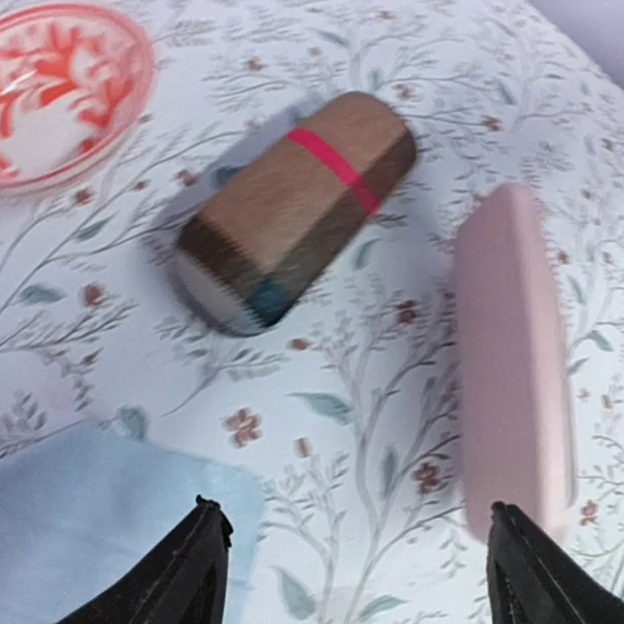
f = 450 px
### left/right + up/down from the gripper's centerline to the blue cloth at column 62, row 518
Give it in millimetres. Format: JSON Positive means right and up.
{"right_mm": -128, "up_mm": -63}

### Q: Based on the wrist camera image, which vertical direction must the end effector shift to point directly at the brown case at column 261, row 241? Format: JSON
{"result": "up"}

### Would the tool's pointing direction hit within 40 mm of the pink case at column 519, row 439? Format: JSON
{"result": false}

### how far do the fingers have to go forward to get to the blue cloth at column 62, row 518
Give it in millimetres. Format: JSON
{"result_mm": 33}

